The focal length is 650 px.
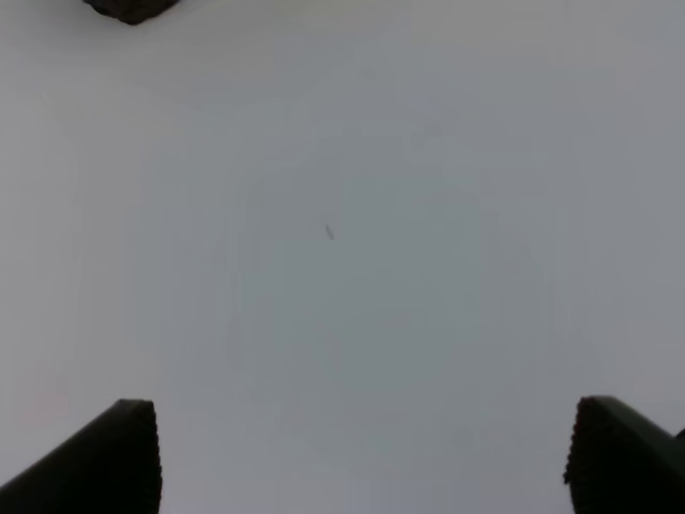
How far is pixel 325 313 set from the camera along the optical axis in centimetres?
38.5

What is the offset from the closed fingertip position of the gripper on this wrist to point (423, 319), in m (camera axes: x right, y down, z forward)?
(0.040, 0.004, 0.255)

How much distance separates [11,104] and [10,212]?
0.238 feet

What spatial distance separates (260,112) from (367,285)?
0.128 metres

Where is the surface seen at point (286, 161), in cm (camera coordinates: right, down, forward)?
(-3.9, -6.2, 40.1)

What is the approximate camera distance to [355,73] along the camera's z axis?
403mm

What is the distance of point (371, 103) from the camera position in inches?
15.72

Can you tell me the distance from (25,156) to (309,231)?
0.193m

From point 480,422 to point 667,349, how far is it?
0.111m

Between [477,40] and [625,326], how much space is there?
0.622 feet

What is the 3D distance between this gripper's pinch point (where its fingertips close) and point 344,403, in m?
0.258

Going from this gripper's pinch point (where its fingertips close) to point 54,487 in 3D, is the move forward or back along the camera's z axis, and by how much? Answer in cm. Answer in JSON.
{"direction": "back", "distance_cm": 3.6}

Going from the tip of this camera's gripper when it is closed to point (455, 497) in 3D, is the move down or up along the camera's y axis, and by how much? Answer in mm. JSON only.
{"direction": "down", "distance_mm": 101}

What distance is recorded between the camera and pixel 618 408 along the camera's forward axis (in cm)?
11.3

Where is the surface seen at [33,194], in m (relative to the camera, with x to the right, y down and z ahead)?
(-0.201, -0.043, 0.418)

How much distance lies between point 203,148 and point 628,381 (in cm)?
28.6

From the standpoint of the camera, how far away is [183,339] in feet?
1.289

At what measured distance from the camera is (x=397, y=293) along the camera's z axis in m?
0.382

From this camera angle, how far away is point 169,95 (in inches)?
16.39

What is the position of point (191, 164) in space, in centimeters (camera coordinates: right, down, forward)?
(-9.9, -6.1, 40.8)

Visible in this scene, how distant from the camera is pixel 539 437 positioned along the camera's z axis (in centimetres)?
36.4

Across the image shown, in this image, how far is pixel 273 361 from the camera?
38.5 centimetres
